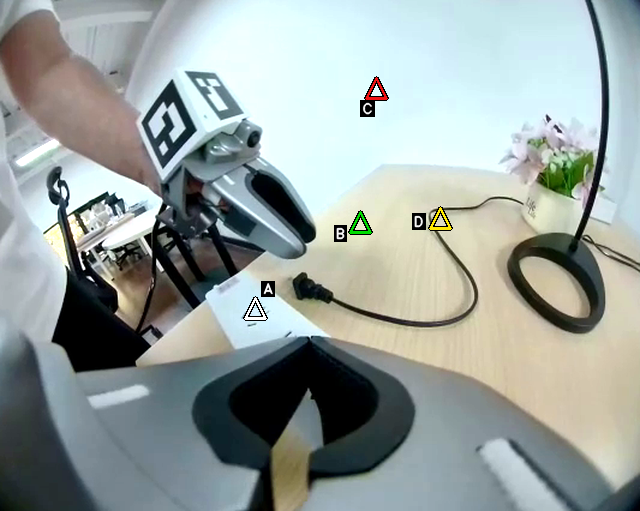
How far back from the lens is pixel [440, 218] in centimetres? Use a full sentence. The estimated depth of pixel [440, 218] from the camera is 29.4 centimeters.
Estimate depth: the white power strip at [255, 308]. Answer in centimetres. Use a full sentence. In this image, the depth of the white power strip at [255, 308] is roughly 14.8 centimeters.
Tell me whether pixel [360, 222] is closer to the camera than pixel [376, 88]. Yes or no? Yes
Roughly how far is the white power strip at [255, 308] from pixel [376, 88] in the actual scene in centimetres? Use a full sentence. Measured point to point, the white power strip at [255, 308] and pixel [376, 88] are 88.6 centimeters apart.
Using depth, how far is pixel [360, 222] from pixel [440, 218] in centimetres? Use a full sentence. The real-world distance between pixel [360, 222] and pixel [440, 218] is approximately 14.7 centimeters.
